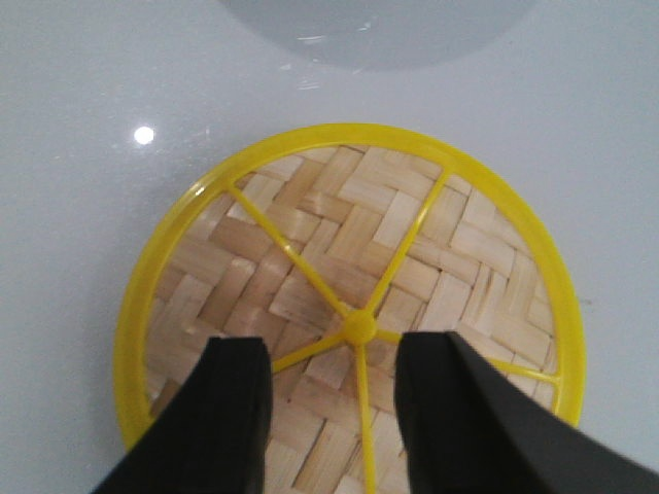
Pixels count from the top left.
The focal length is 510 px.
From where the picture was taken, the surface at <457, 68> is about 31.1cm away.
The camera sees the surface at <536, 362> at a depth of 23.7cm.
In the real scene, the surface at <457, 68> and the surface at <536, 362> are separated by 17.8cm, point to point.
